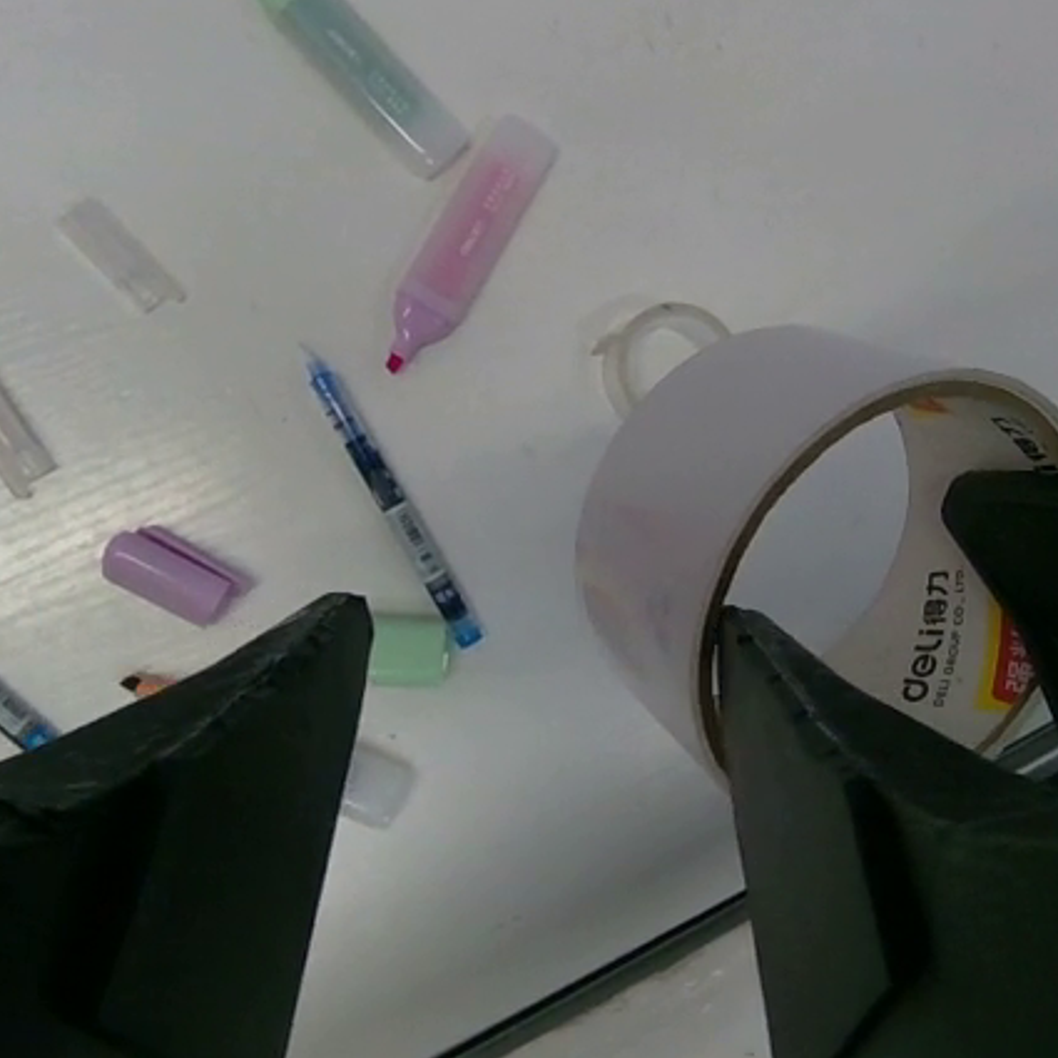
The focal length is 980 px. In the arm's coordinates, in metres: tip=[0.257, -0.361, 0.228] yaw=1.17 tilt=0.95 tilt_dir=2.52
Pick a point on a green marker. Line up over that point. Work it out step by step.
Green marker: at (302, 1)
Spot straight below the gripper: (388, 579)
Error right in the image: about -0.035 m
Error up in the image: about 0.199 m
Image right, in the arm's axes = (cos(yaw), sin(yaw)) = (cos(1.17), sin(1.17)) = (0.390, 0.921)
Image up, in the arm's axes = (-sin(yaw), cos(yaw)) = (-0.921, 0.390)
Move = error right * image right + error up * image up = -0.035 * (0.390, 0.921) + 0.199 * (-0.921, 0.390) = (-0.197, 0.045) m
Goal = tip + move = (0.257, -0.361) + (-0.197, 0.045) = (0.060, -0.316) m
Length of the move = sqrt((-0.197)^2 + 0.045^2) = 0.202 m
Lined up before moving (within 0.02 m)? 0.202 >= 0.02, so no
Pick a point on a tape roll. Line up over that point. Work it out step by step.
Tape roll: at (693, 469)
Spot straight below the gripper: (388, 579)
Error right in the image: about 0.028 m
Error up in the image: about 0.025 m
Image right, in the arm's axes = (cos(yaw), sin(yaw)) = (cos(1.17), sin(1.17)) = (0.390, 0.921)
Image up, in the arm's axes = (-sin(yaw), cos(yaw)) = (-0.921, 0.390)
Move = error right * image right + error up * image up = 0.028 * (0.390, 0.921) + 0.025 * (-0.921, 0.390) = (-0.012, 0.036) m
Goal = tip + move = (0.257, -0.361) + (-0.012, 0.036) = (0.245, -0.325) m
Length of the move = sqrt((-0.012)^2 + 0.036^2) = 0.038 m
Lined up before moving (within 0.02 m)? 0.038 >= 0.02, so no
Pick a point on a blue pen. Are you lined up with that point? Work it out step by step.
Blue pen: at (362, 449)
Spot straight below the gripper: (388, 579)
Error right in the image: about -0.011 m
Error up in the image: about 0.045 m
Image right, in the arm's axes = (cos(yaw), sin(yaw)) = (cos(1.17), sin(1.17)) = (0.390, 0.921)
Image up, in the arm's axes = (-sin(yaw), cos(yaw)) = (-0.921, 0.390)
Move = error right * image right + error up * image up = -0.011 * (0.390, 0.921) + 0.045 * (-0.921, 0.390) = (-0.046, 0.007) m
Goal = tip + move = (0.257, -0.361) + (-0.046, 0.007) = (0.211, -0.354) m
Length of the move = sqrt((-0.046)^2 + 0.007^2) = 0.047 m
Lined up (within 0.02 m)? 0.047 >= 0.02, so no
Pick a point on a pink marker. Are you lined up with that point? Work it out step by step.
Pink marker: at (501, 182)
Spot straight below the gripper: (388, 579)
Error right in the image: about 0.036 m
Error up in the image: about 0.143 m
Image right, in the arm's axes = (cos(yaw), sin(yaw)) = (cos(1.17), sin(1.17)) = (0.390, 0.921)
Image up, in the arm's axes = (-sin(yaw), cos(yaw)) = (-0.921, 0.390)
Move = error right * image right + error up * image up = 0.036 * (0.390, 0.921) + 0.143 * (-0.921, 0.390) = (-0.118, 0.089) m
Goal = tip + move = (0.257, -0.361) + (-0.118, 0.089) = (0.139, -0.272) m
Length of the move = sqrt((-0.118)^2 + 0.089^2) = 0.148 m
Lined up (within 0.02 m)? 0.148 >= 0.02, so no
